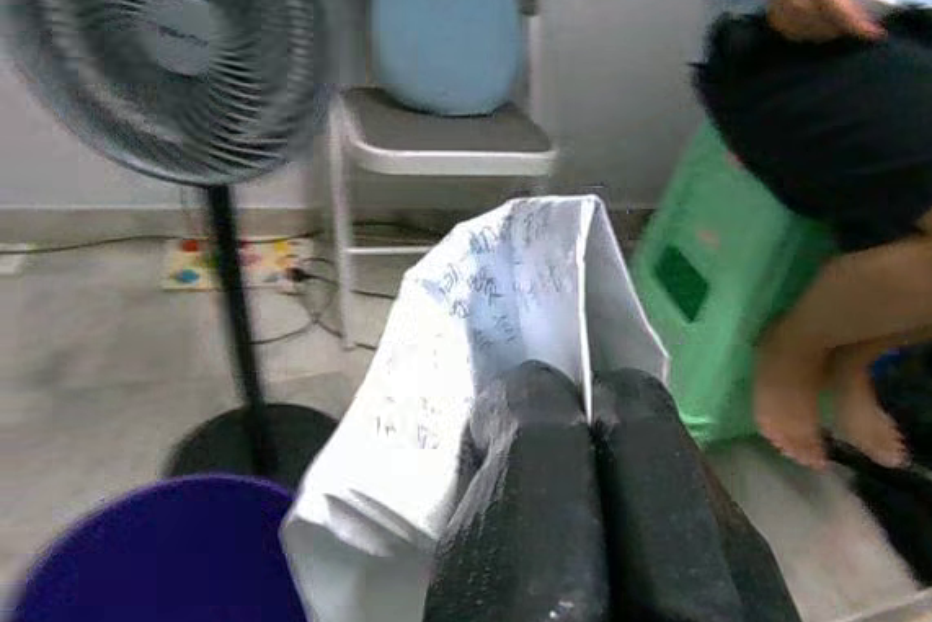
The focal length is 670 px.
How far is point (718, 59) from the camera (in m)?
0.860
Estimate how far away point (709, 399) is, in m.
1.033
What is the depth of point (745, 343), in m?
0.982
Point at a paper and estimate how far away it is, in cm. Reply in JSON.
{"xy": [528, 281], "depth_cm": 11.3}
